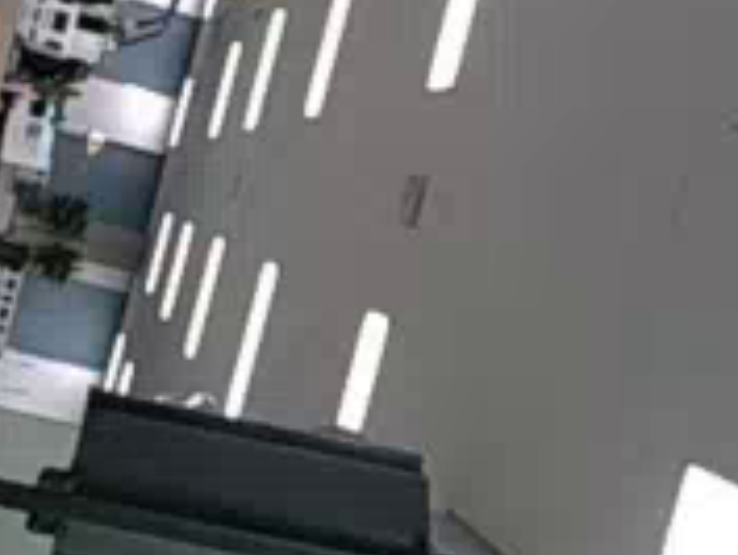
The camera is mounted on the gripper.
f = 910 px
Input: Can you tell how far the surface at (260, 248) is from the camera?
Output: 6.95 m
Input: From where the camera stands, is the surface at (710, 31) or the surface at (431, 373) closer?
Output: The surface at (710, 31)
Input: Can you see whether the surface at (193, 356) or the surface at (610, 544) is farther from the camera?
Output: The surface at (193, 356)
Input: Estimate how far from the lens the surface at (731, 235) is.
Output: 2.50 m
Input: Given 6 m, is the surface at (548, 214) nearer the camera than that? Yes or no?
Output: Yes
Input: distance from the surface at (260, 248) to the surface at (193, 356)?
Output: 1.59 m
